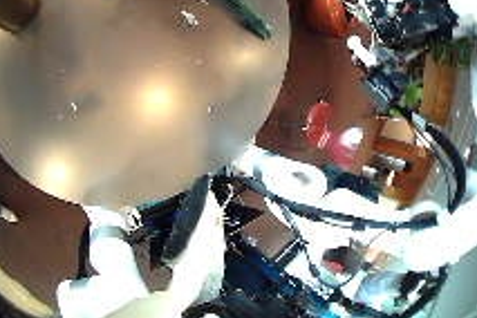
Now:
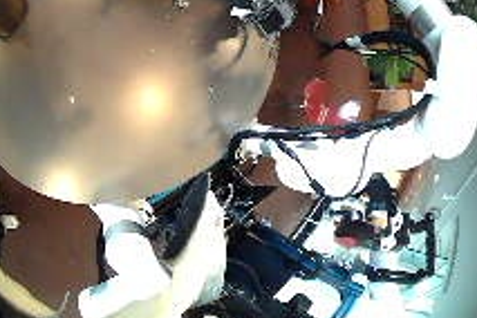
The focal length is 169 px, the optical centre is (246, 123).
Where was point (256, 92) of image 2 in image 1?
[258, 112]
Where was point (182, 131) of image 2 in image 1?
[179, 142]
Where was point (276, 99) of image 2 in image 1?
[277, 117]
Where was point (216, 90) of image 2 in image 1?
[217, 108]
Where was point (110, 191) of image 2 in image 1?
[102, 191]
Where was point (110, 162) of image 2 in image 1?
[105, 164]
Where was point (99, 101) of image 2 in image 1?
[102, 104]
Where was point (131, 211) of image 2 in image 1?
[118, 216]
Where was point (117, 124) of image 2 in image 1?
[116, 128]
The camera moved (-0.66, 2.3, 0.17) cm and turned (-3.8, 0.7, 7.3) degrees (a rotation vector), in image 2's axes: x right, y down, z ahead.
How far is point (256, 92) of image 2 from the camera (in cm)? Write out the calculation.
Same point in image 1: (258, 112)
Lens distortion: small
With the camera's turn undone = (258, 112) rotated by (3.8, -0.7, -7.3) degrees = (254, 99)
Disparity in y = 99 - 92 = 7 px, too small to triangulate
Depth ≈ 52.0 cm
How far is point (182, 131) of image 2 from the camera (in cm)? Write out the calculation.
Same point in image 1: (179, 142)
Lens distortion: small
With the camera's turn undone = (179, 142) rotated by (3.8, -0.7, -7.3) degrees = (179, 139)
Disparity in y = 139 - 131 = 8 px, too small to triangulate
Depth ≈ 37.9 cm
